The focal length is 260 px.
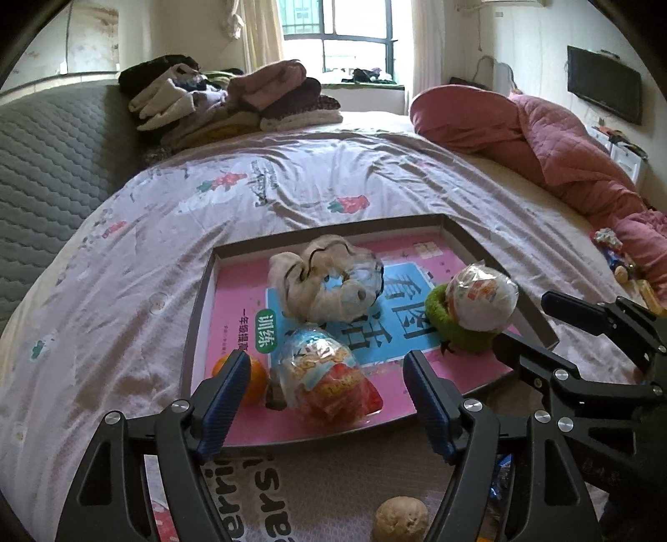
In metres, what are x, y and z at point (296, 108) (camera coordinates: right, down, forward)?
(-0.146, -0.789, 0.943)

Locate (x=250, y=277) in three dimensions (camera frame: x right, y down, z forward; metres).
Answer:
(-0.089, -0.010, 0.281)

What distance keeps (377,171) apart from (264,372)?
45.7 cm

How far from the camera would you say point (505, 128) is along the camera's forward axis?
1.820 feet

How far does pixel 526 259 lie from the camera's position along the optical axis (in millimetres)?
267

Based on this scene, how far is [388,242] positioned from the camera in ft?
1.030

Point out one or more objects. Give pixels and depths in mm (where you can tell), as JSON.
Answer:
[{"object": "orange", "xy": [254, 377]}, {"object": "crinkly snack bag", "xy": [329, 375], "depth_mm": 140}]

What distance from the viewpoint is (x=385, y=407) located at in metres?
0.166

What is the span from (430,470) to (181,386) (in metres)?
0.183

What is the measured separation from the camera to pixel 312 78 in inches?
34.79

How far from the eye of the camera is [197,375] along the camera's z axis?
7.08 inches

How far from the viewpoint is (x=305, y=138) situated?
0.703 metres

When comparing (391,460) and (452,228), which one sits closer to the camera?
(391,460)

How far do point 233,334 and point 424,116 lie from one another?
0.873 meters

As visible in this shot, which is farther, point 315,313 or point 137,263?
point 137,263

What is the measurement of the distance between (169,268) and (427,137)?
824 mm

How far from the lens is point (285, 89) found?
0.861 m

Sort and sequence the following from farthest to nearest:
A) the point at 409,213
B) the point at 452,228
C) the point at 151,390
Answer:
the point at 409,213 → the point at 452,228 → the point at 151,390
